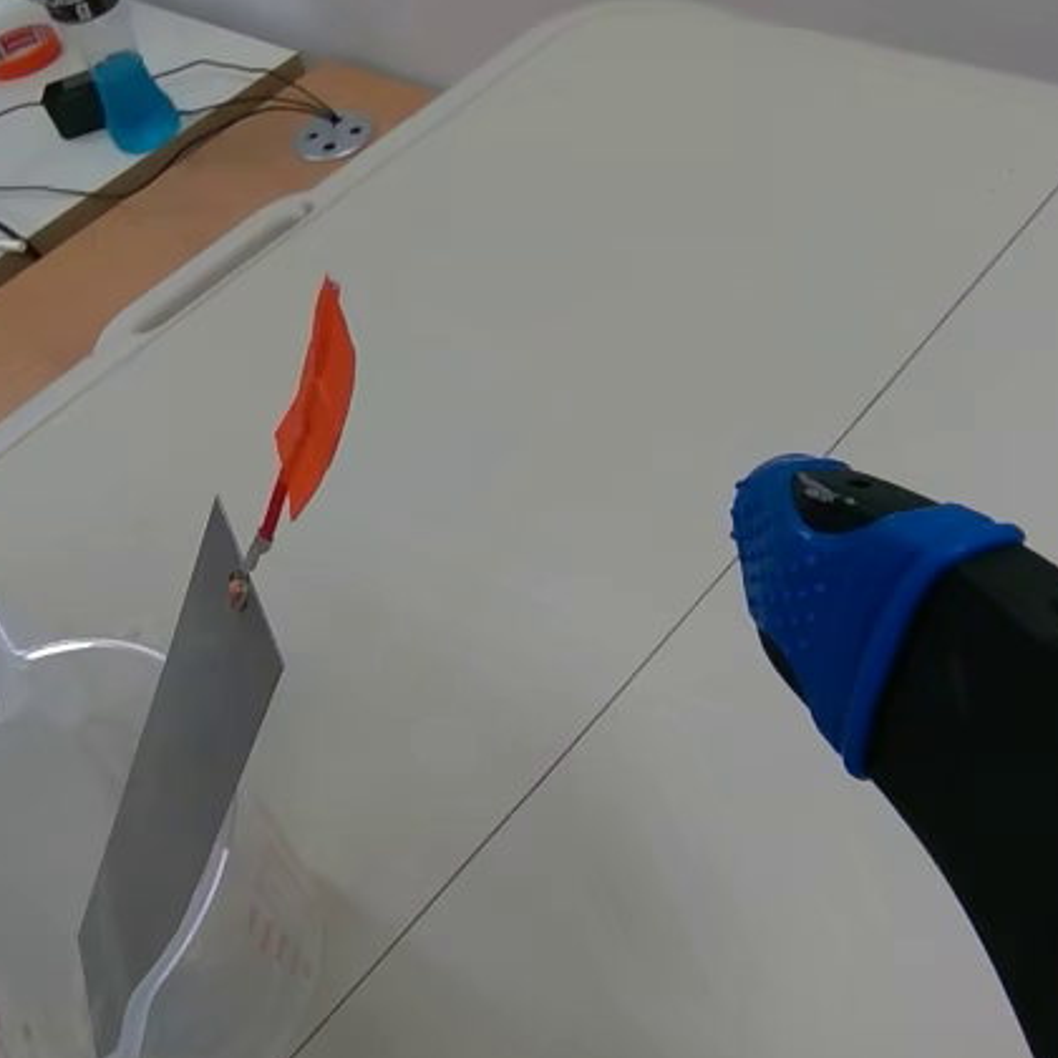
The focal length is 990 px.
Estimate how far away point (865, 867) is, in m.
0.244
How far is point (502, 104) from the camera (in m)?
0.478
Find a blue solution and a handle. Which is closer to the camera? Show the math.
Blue solution: at (139, 117), depth: about 92.7 cm
Handle: at (273, 220), depth: about 47.0 cm
Compare the depths: 47.0 < 92.7
Answer: handle
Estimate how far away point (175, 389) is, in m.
0.398
